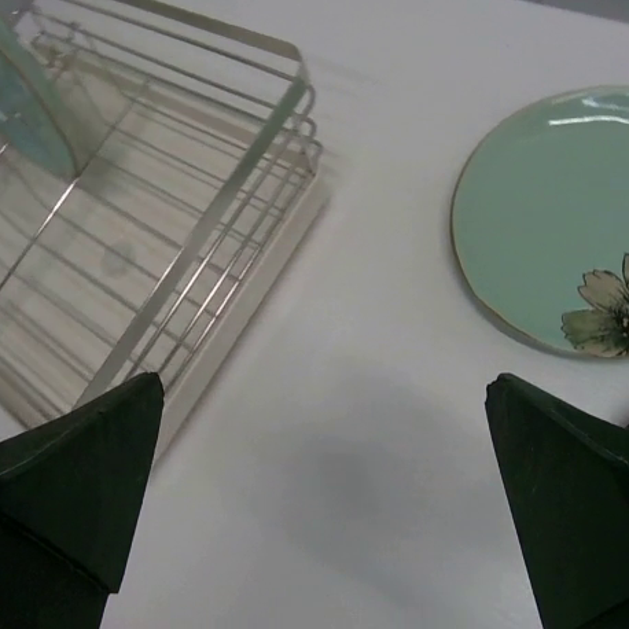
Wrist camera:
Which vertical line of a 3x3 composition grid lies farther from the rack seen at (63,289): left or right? right
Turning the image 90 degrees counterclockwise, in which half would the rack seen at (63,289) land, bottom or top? bottom
